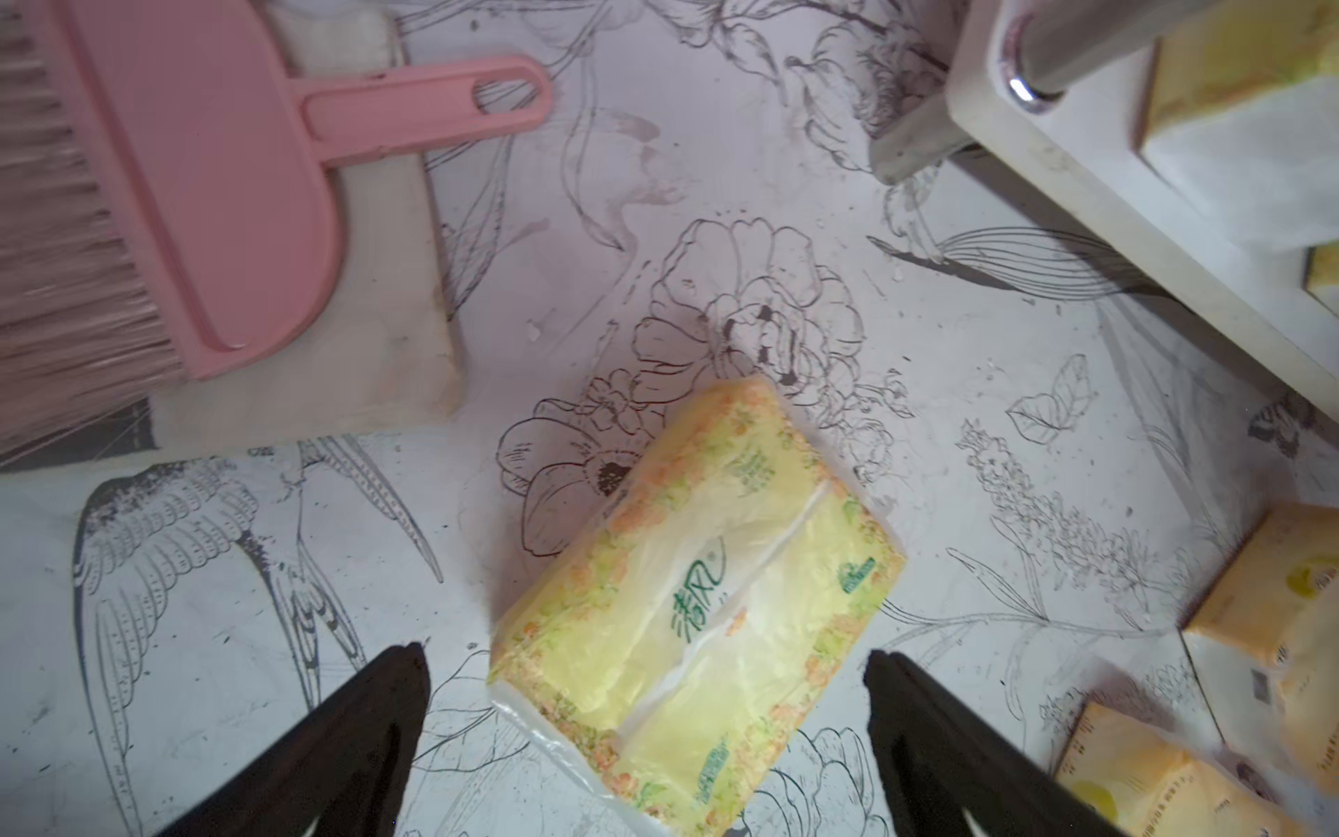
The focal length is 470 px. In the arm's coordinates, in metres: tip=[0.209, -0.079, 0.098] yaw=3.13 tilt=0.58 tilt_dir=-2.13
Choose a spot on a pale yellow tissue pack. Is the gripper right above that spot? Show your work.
Pale yellow tissue pack: pixel (671, 649)
Spot straight below the gripper: (598, 594)
Gap right in the image ~ 0.023 m
Gap up in the image ~ -0.020 m
Image right, in the arm's axes = (cos(yaw), sin(yaw)) = (cos(3.13), sin(3.13)) = (-1.000, 0.012)
Image up, in the arm's axes = (-sin(yaw), cos(yaw)) = (-0.012, -1.000)
Move = gap right * image right + gap up * image up = 0.023 * (-1.000, 0.012) + (-0.020) * (-0.012, -1.000) = (-0.023, 0.020) m
Target = tip + move = (0.209, -0.079) + (-0.023, 0.020) = (0.186, -0.059) m
Distance to move = sqrt((-0.023)**2 + 0.020**2) = 0.030 m
Lined up (within 0.02 m)? 0.030 >= 0.02, so no
